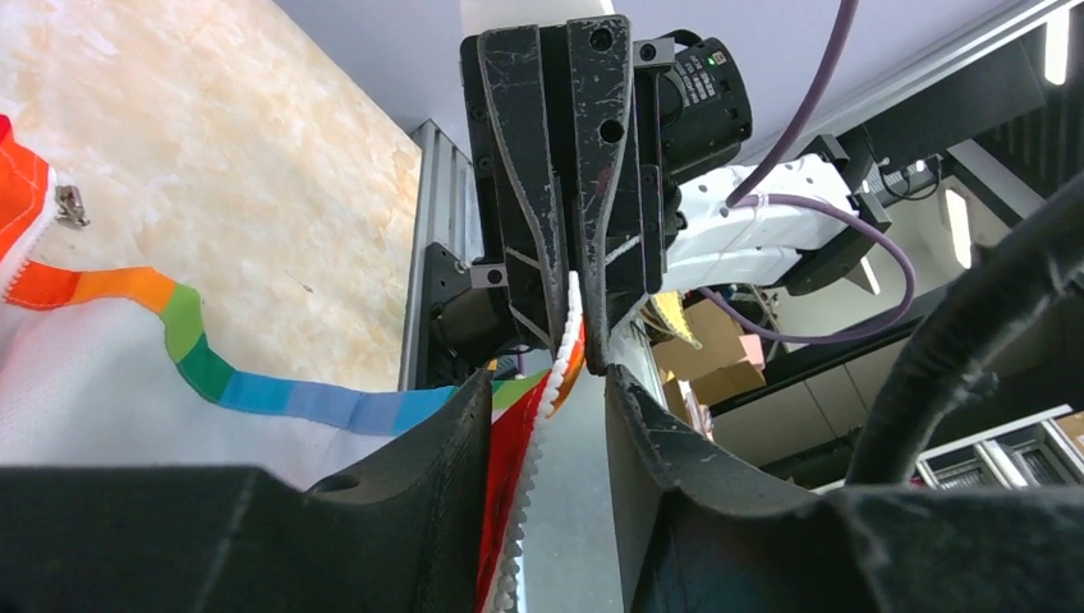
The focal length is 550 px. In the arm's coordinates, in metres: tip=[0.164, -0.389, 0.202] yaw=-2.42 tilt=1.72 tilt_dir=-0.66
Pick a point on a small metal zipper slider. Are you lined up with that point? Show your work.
Small metal zipper slider: at (73, 213)
Where the gripper would land if it went straight down: (551, 378)
Offset right in the picture ~ -0.126 m
Offset up in the picture ~ 0.116 m
Picture right, in the arm's axes = (cos(yaw), sin(yaw)) = (cos(-2.42), sin(-2.42)) = (-0.751, -0.661)
Picture up, in the arm's axes = (-sin(yaw), cos(yaw)) = (0.661, -0.751)
Move = offset right * picture right + offset up * picture up = -0.126 * (-0.751, -0.661) + 0.116 * (0.661, -0.751) = (0.171, -0.004) m
Target = tip + move = (0.164, -0.389) + (0.171, -0.004) = (0.335, -0.393) m
Length of the move = sqrt(0.171**2 + (-0.004)**2) = 0.171 m
Lined up (within 0.02 m)? 0.171 >= 0.02, so no
